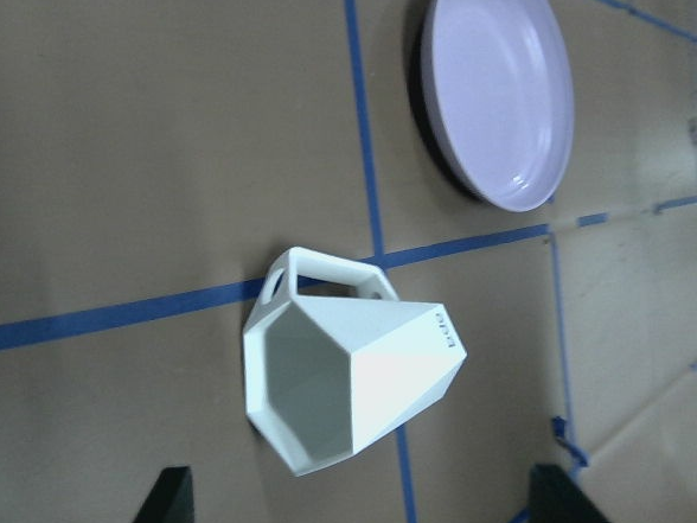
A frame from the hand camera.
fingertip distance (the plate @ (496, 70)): 384 millimetres.
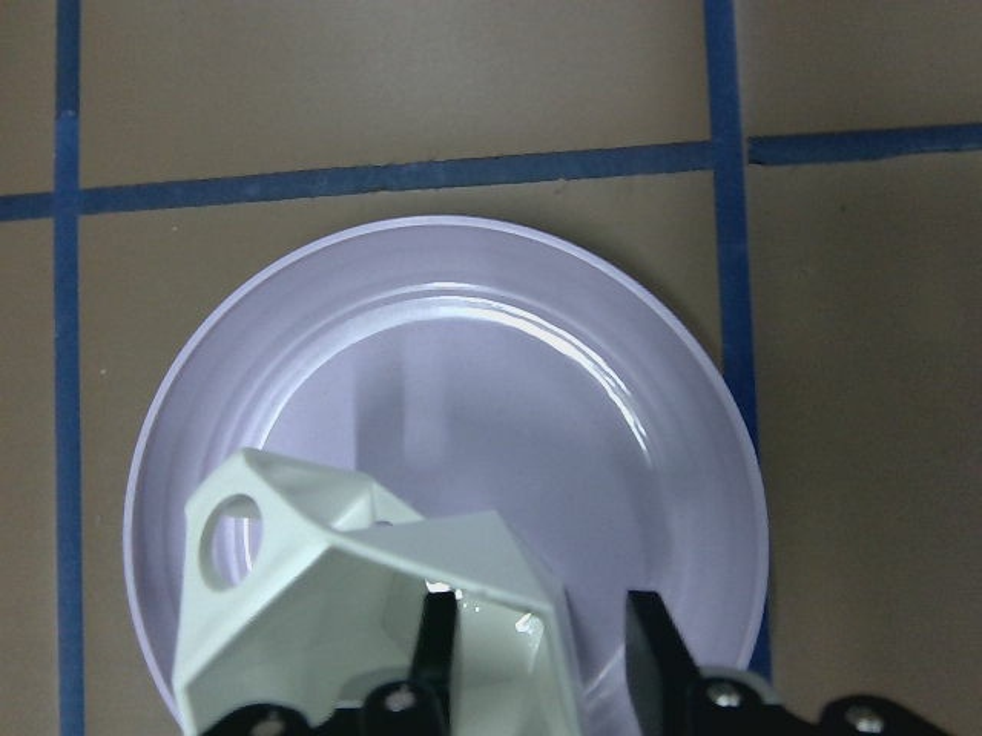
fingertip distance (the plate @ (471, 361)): 99 millimetres.
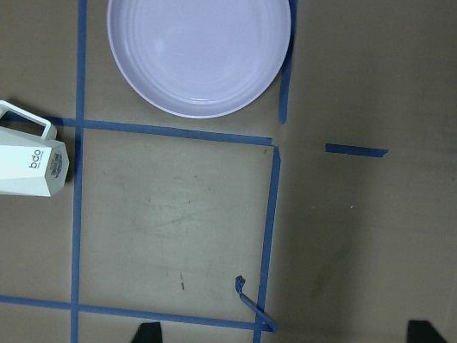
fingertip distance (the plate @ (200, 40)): 372 millimetres.
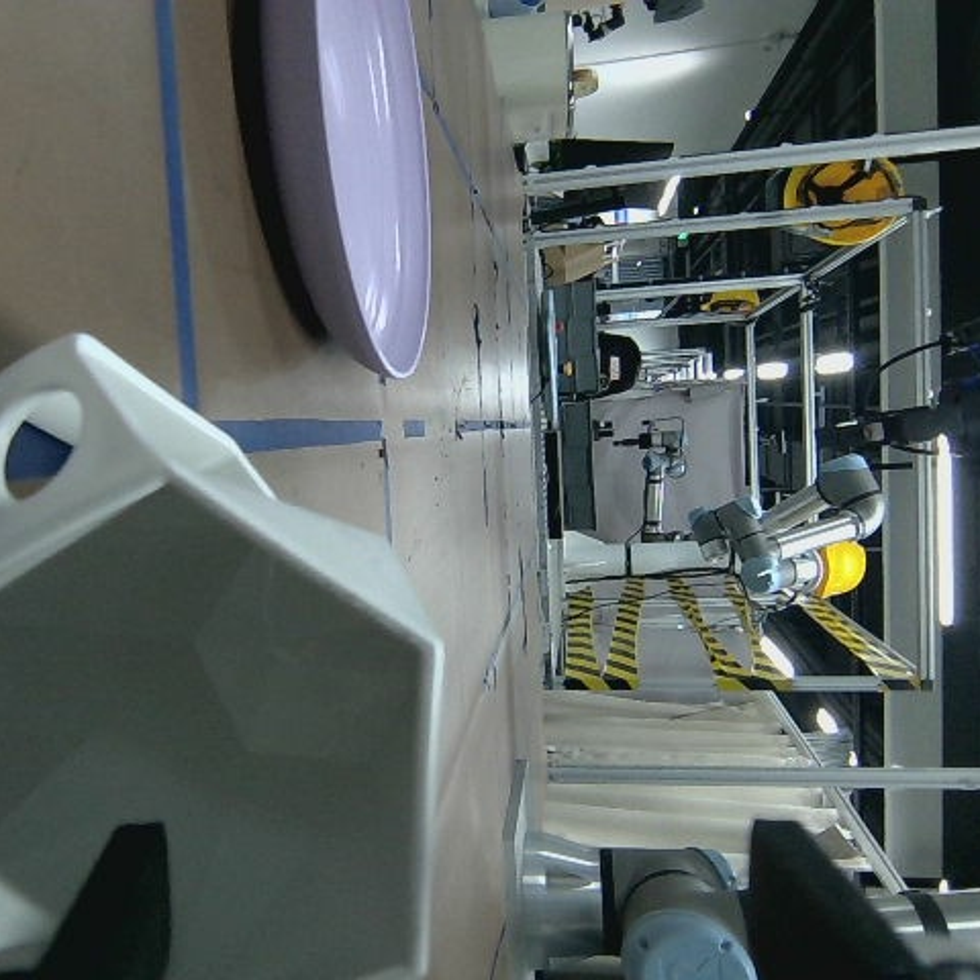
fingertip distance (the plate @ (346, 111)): 330 millimetres.
